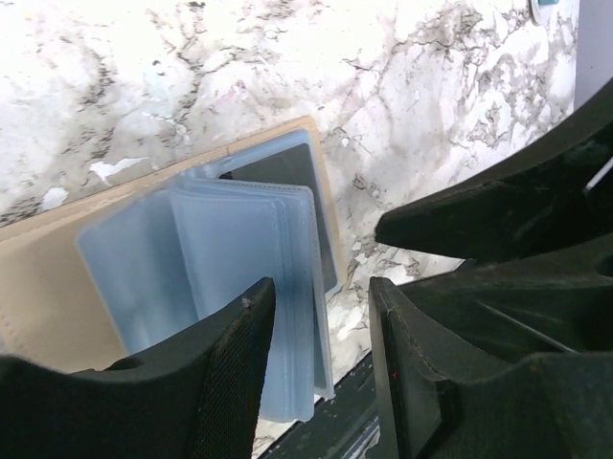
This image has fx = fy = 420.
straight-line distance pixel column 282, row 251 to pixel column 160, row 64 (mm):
88
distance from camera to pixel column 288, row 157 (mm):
206
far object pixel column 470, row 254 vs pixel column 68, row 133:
pixel column 470, row 254
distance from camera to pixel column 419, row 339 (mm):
86
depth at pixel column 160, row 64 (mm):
167
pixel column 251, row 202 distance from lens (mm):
148
